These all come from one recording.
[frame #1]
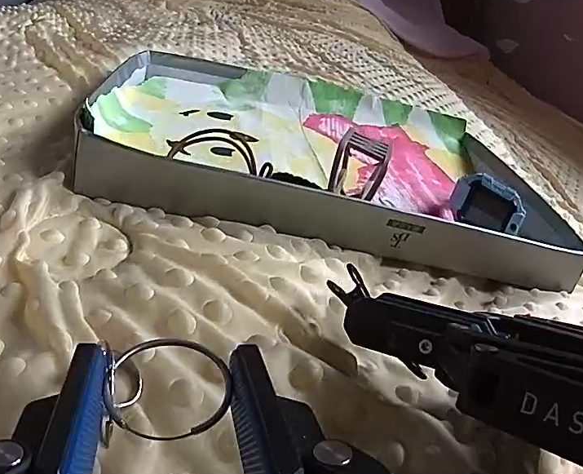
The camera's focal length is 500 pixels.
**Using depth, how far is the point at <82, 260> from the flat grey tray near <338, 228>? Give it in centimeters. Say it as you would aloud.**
Fourteen centimetres

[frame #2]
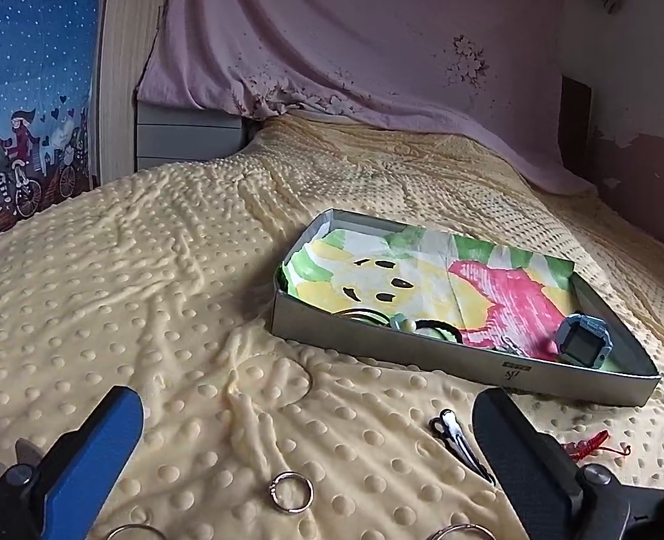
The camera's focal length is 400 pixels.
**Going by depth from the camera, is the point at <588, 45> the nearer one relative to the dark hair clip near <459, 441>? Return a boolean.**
False

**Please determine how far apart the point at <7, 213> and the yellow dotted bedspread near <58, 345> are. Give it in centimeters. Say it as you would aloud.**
Seventy-four centimetres

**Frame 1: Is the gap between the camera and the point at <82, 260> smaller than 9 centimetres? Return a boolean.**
False

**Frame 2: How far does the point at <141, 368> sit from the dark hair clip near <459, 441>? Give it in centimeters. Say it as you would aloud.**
Twenty centimetres

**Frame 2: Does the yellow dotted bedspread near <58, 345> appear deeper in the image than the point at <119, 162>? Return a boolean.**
False

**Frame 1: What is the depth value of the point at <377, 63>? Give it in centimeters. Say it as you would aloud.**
Eighty-six centimetres

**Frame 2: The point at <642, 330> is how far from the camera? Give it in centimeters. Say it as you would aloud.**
Forty-one centimetres

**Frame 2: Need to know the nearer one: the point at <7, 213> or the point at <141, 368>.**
The point at <141, 368>

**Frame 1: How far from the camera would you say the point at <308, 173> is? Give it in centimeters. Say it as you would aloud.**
Thirty-six centimetres

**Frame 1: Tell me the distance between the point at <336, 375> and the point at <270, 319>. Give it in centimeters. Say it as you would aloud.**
Four centimetres

